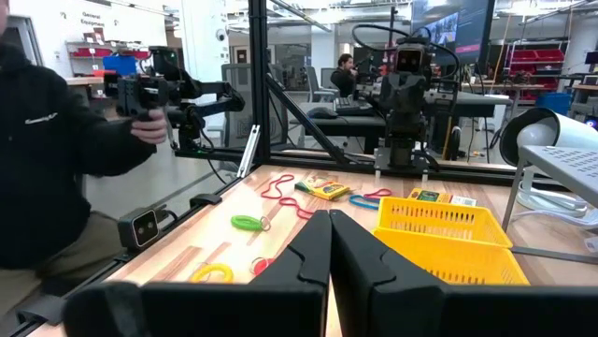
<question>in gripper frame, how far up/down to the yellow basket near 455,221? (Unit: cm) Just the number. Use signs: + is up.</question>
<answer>-17.5</answer>
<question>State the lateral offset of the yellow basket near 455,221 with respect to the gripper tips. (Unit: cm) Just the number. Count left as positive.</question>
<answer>-22.2</answer>
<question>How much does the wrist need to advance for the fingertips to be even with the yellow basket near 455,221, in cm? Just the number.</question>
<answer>30.2</answer>
